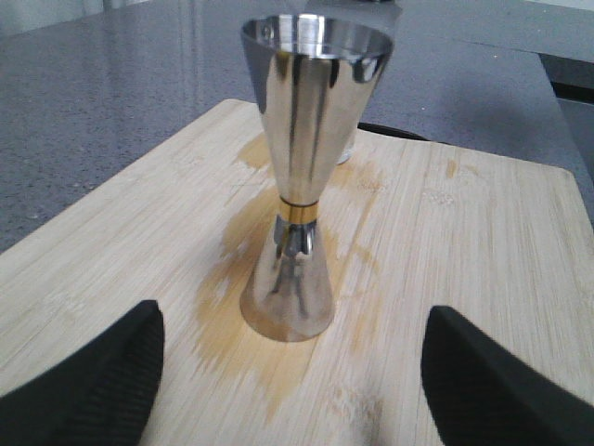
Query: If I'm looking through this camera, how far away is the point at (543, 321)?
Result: 20.7 centimeters
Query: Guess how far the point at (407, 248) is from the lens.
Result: 24.2 centimeters
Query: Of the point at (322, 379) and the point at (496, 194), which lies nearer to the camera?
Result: The point at (322, 379)
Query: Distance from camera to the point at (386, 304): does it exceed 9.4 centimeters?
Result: Yes
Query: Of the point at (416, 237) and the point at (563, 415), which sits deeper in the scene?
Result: The point at (416, 237)
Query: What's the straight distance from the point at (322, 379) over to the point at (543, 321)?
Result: 10.8 centimeters
